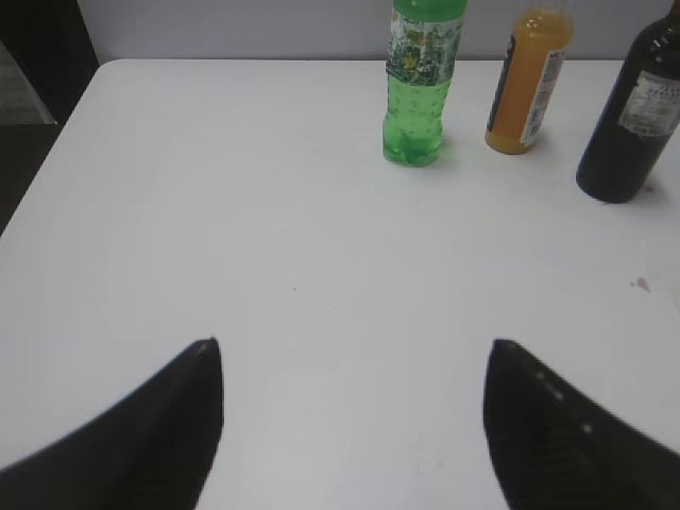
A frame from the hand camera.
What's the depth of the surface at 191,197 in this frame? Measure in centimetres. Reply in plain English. Relative to the camera, the surface at 191,197 sits at a depth of 50.1 cm.
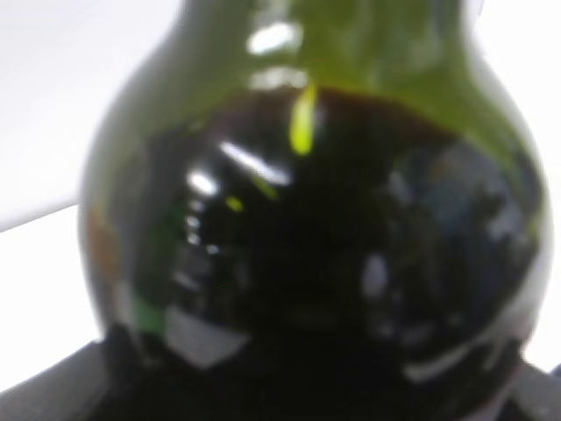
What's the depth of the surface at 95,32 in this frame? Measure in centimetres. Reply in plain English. Relative to the camera, the surface at 95,32 sits at a depth of 26.4 cm.
